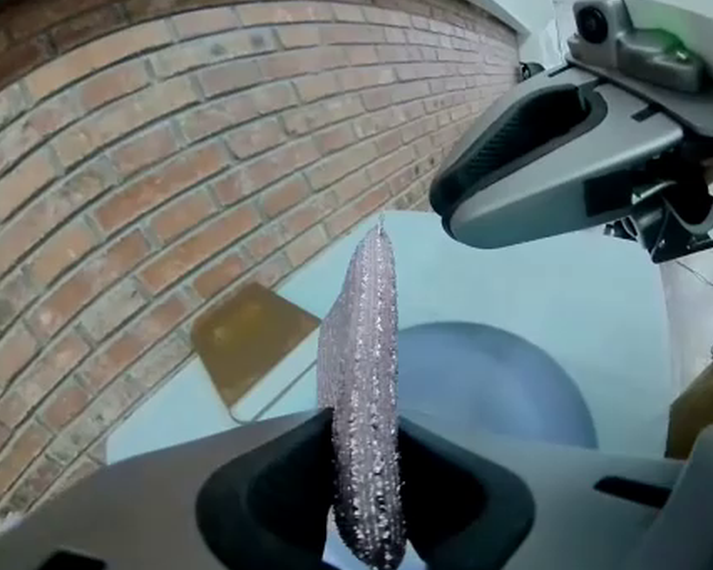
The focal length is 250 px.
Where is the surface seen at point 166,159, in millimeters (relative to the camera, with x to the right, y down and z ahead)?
(-300, -200, 322)

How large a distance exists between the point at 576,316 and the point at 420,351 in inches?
7.97

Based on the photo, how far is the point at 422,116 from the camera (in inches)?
29.81

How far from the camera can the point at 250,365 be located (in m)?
0.30

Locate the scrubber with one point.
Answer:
(369, 365)

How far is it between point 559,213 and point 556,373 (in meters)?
0.19

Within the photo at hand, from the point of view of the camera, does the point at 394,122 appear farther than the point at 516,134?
Yes

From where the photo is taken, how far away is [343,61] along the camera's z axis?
19.69 inches

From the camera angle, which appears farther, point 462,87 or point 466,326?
point 462,87

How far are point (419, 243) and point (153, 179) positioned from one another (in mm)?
483

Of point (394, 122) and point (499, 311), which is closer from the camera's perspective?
point (499, 311)

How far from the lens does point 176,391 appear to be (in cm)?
36.4

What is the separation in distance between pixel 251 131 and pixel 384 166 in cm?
38.5

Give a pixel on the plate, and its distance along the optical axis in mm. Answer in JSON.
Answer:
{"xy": [501, 381], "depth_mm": 225}

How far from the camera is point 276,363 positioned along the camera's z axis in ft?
0.96

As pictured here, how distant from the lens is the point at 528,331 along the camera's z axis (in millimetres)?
267

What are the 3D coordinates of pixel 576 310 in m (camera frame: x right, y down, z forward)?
(0.278, 0.031, 0.262)

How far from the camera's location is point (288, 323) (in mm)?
345

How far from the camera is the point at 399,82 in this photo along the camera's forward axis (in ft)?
2.12
